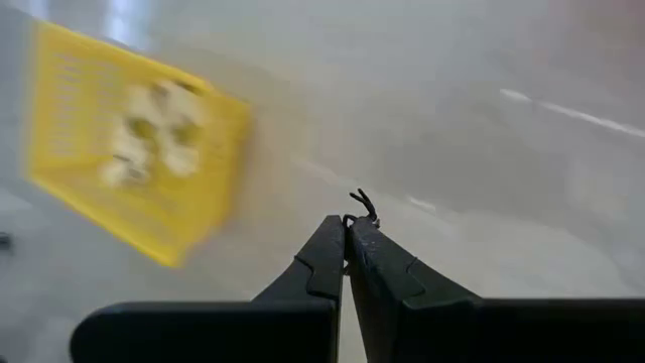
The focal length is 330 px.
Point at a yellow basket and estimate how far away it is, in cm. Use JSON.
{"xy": [162, 213], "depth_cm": 23.7}
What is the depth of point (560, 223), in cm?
16.3
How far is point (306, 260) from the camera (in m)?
0.075
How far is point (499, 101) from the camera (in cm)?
16.6
